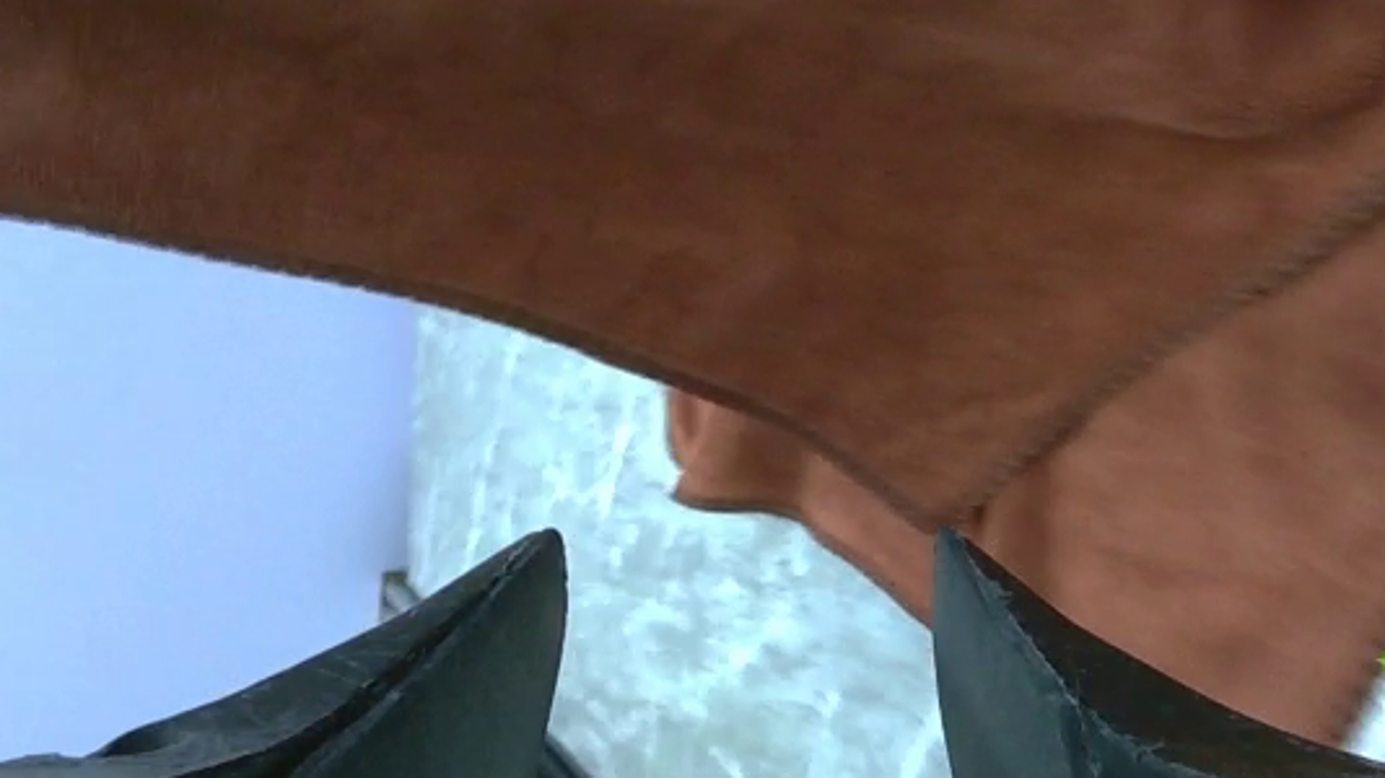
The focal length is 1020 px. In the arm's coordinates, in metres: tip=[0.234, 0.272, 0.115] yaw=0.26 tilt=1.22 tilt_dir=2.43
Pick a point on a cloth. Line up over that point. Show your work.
Cloth: at (1155, 128)
Going straight down, the gripper lands at: (1192, 532)
Error right in the image ~ 0.011 m, ignoring height (the point only appears left of the landing spot because of the viewpoint)
Error up in the image ~ 0.074 m
Image right, in the arm's axes = (cos(yaw), sin(yaw)) = (cos(0.26), sin(0.26)) = (0.966, 0.257)
Image up, in the arm's axes = (-sin(yaw), cos(yaw)) = (-0.257, 0.966)
Move = error right * image right + error up * image up = 0.011 * (0.966, 0.257) + 0.074 * (-0.257, 0.966) = (-0.008, 0.074) m
Goal = tip + move = (0.234, 0.272) + (-0.008, 0.074) = (0.226, 0.346) m
Length of the move = sqrt((-0.008)**2 + 0.074**2) = 0.074 m
Lined up before the move (within 0.02 m)? 0.074 >= 0.02, so no
